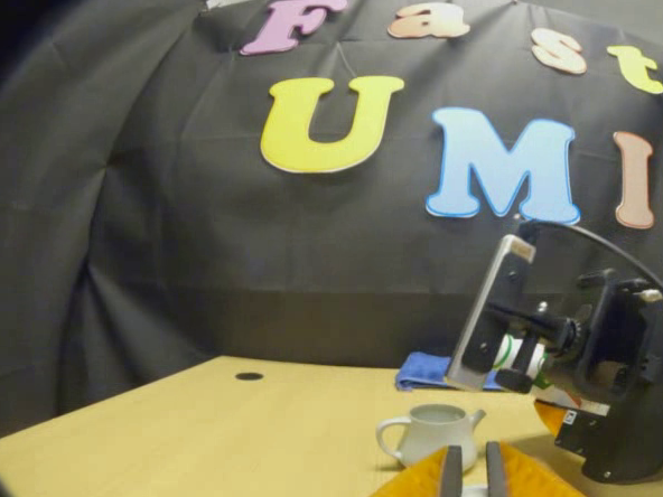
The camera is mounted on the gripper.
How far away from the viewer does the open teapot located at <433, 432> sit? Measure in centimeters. 29.3 cm
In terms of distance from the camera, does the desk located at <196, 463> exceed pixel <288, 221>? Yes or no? no
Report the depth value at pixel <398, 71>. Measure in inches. 35.6 in
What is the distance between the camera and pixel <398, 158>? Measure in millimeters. 818 mm
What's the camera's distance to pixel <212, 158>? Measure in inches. 35.3 in
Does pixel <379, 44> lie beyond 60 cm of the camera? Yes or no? yes
